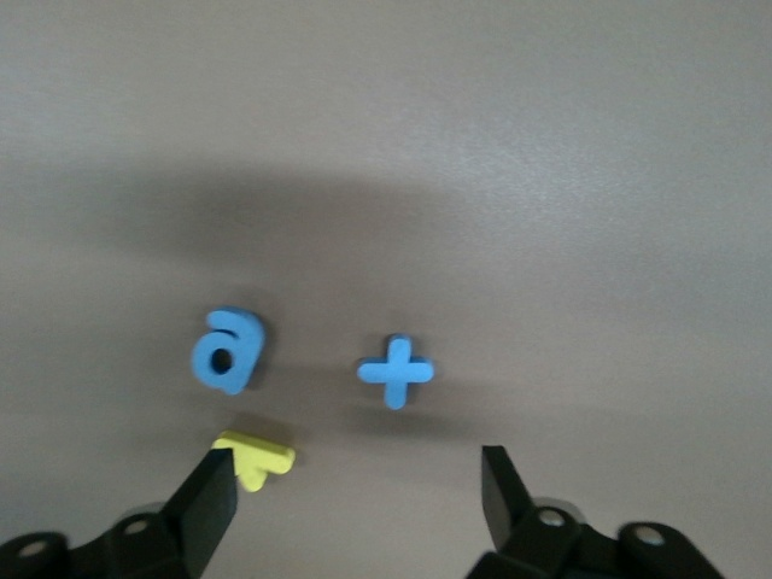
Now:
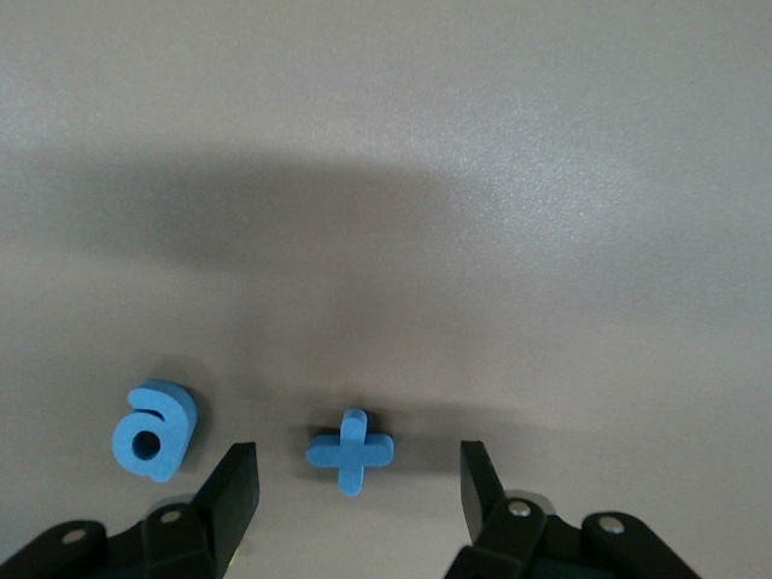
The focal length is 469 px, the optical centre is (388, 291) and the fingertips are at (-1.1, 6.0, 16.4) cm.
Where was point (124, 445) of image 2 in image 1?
[202, 361]
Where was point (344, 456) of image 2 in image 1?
[390, 373]
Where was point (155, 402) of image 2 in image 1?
[230, 323]
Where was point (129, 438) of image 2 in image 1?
[207, 354]
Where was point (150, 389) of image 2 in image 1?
[227, 311]
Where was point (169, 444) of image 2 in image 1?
[241, 361]
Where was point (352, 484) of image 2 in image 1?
[397, 398]
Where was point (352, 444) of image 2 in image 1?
[398, 362]
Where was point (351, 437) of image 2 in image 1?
[397, 356]
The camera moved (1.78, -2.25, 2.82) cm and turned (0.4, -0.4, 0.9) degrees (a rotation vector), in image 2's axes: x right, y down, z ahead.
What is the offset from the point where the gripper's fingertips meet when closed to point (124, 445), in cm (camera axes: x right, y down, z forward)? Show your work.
In image 1: (202, 361)
Lens distortion: small
Corrected for the turn = (202, 361) rotated by (-0.4, 0.4, -0.9) degrees = (207, 367)
Disparity in x = 207 - 124 = 83 px
Pixels from centre = 207 - 388 = -181 px
Depth = (focal length * move right - pixels from centre * move ahead) / disparity = (469 * 1.78 - (-181) * 2.82) / 83 = (834.82 - (-510.42)) / 83 = 1345.24 / 83 = 16.2 cm
Right of the camera ≈ -9.3 cm
Down from the camera ≈ 5.4 cm
Offset = (right, down, depth) - fingertips = (-9.3, 5.4, 16.2) - (-1.1, 6.0, 16.4) = (-8.2, -0.6, -0.2) cm
If I closed now, would that point be between the fingertips? no
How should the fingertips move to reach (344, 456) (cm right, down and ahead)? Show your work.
In image 1: (390, 373)
Lens distortion: small
Corrected for the turn = (390, 373) rotated by (-0.4, 0.4, -0.9) degrees = (395, 376)
Disparity in y = 376 - 456 = -80 px
Pixels from centre = 376 - 291 = 85 px
Depth = (focal length * move down - pixels from centre * move ahead) / disparity = (469 * (-2.25) - 85 * 2.82) / (-80) = (-1055.25 - 239.7) / (-80) = -1294.95 / (-80) = 16.2 cm
Right of the camera = (x - centre x) * depth / focal length = (344 - 388) * 16.2 / 469 = -1.5 cm
Down from the camera = (y - centre y) * depth / focal length = (456 - 291) * 16.2 / 469 = 5.7 cm
Offset = (right, down, depth) - fingertips = (-1.5, 5.7, 16.2) - (-1.1, 6.0, 16.4) = (-0.4, -0.3, -0.2) cm
If I closed now, would that point be between the fingertips? yes
